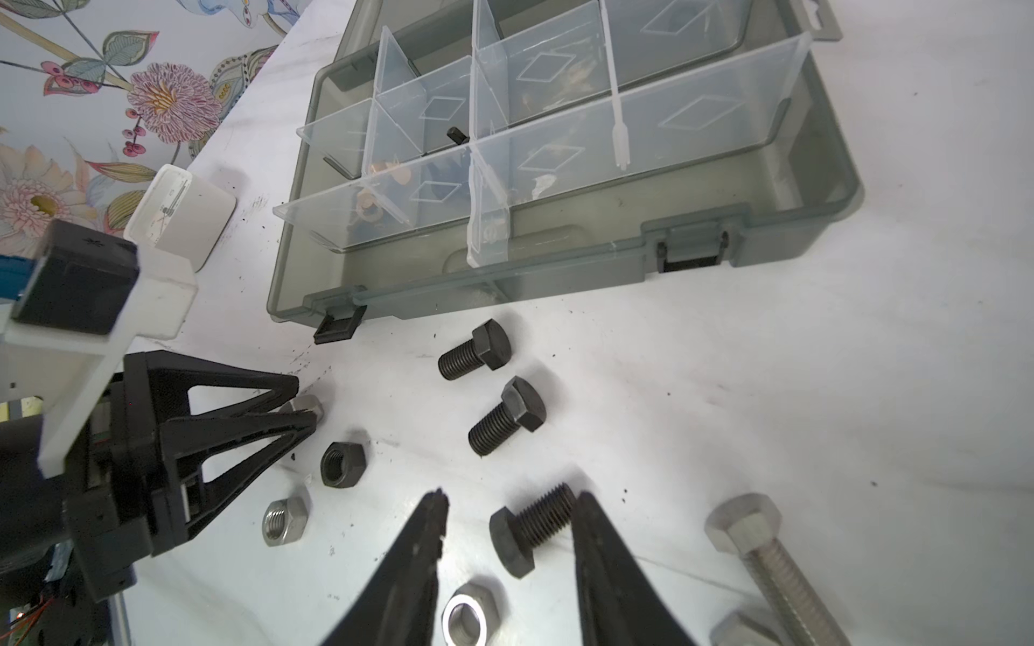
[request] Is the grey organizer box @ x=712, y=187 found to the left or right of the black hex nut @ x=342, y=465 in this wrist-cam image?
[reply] Right
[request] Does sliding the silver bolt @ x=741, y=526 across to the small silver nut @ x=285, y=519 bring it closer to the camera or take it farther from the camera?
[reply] Farther
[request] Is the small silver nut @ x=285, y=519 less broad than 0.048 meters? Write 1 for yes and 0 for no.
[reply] 1
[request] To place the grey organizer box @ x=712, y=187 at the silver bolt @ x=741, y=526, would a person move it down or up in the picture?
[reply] Down
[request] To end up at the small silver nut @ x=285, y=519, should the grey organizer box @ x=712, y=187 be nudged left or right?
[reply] Left
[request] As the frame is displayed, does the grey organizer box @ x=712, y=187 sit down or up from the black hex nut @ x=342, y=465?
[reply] Up
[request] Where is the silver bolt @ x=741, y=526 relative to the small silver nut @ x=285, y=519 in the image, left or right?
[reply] Right
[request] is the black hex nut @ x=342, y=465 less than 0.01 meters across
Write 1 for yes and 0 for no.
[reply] 0
